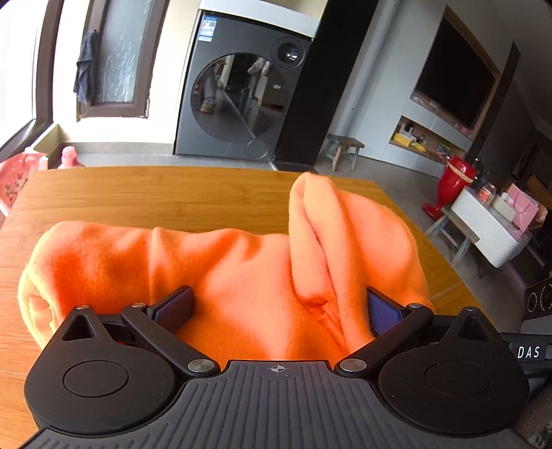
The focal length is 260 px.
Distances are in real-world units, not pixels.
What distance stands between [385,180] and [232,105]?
5.093 ft

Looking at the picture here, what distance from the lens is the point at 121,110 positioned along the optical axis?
1149 mm

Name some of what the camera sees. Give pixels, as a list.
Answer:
- orange fleece garment (214, 263)

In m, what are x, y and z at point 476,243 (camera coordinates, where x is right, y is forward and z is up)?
(1.388, 1.411, -0.098)

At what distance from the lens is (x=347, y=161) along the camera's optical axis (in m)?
2.090

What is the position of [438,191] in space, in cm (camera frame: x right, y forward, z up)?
(133.1, 183.0, 30.8)

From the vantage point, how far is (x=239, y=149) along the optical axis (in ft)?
4.882

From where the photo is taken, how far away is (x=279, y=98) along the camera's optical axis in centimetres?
135.3

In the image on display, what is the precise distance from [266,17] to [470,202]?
1.757 m

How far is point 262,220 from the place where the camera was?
11.41 inches

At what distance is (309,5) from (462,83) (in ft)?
8.043

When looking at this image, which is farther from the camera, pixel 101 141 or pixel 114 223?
pixel 101 141

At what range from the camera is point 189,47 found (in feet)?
3.367

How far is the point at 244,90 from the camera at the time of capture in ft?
4.097

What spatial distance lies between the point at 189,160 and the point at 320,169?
0.910 meters

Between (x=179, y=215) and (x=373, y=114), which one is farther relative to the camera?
(x=373, y=114)

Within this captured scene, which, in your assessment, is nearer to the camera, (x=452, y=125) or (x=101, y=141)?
(x=101, y=141)

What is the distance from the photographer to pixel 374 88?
203.8cm
